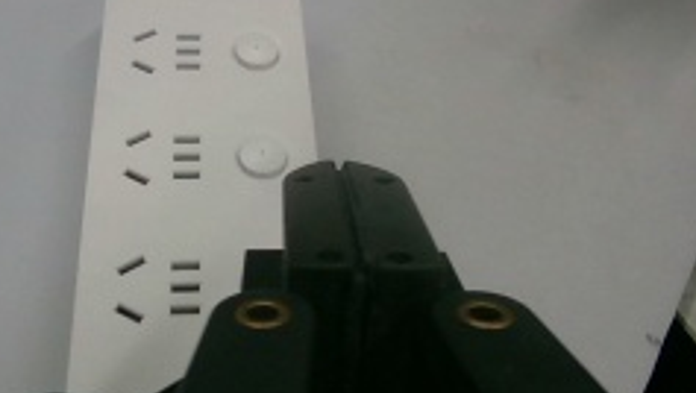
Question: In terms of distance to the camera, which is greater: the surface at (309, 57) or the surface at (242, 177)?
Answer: The surface at (309, 57)

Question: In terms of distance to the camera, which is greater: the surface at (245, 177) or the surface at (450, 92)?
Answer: The surface at (450, 92)

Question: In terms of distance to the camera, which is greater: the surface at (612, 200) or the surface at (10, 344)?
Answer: The surface at (612, 200)

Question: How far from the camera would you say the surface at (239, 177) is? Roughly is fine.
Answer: Roughly 19 centimetres

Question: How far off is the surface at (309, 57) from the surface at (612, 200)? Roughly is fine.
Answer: Roughly 13 centimetres

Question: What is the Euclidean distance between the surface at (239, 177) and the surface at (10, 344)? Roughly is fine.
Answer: Roughly 8 centimetres

